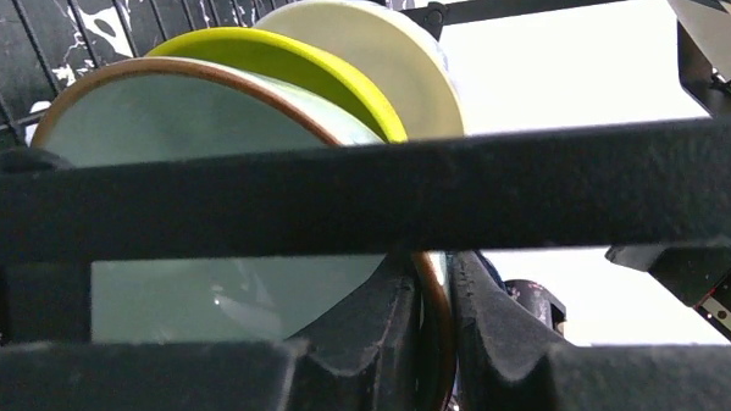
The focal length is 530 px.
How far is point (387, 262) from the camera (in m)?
0.120
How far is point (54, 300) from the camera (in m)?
0.070
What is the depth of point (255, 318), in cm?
16.7
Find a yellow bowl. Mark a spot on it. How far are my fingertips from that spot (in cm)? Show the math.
Where the fingertips would meet: at (434, 251), depth ≈ 14.9 cm
Yellow bowl: at (249, 49), depth ≈ 15.9 cm
Ahead = object depth − fingertip depth = 15.9 − 14.9 = 1.0 cm
Right of the fingertips ≈ -5.6 cm
Down from the fingertips ≈ -6.0 cm
Straight-line distance = √(ahead² + right² + down²) = √(1.0² + (-5.6)² + (-6.0)²) = 8.3 cm
